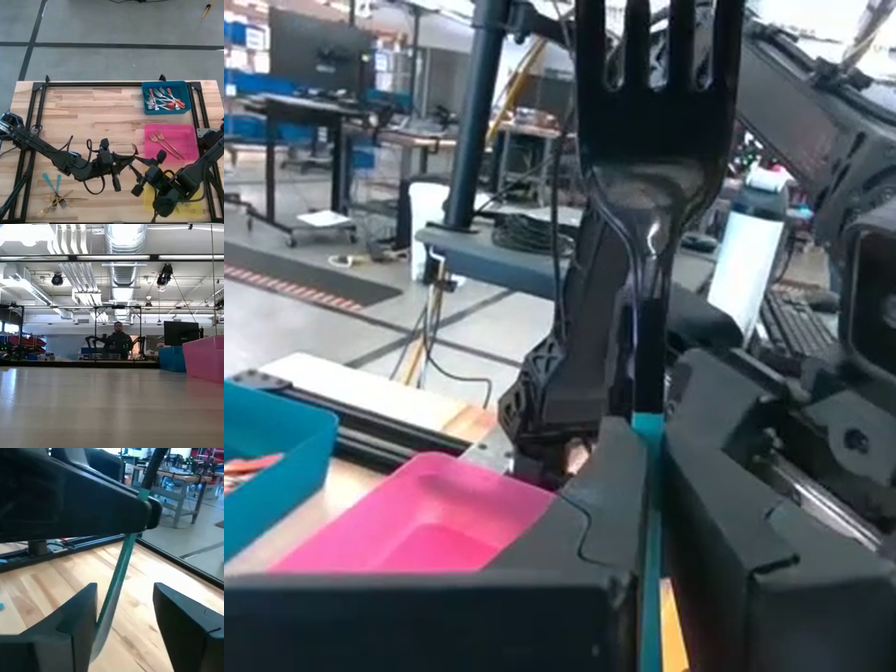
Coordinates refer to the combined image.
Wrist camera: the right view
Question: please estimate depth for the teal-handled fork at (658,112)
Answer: 4.0 in

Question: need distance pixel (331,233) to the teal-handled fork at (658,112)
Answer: 195.7 in

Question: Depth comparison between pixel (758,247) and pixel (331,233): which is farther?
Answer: pixel (331,233)

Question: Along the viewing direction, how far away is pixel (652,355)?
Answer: 4.0 in

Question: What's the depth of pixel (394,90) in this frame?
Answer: 206.4 in

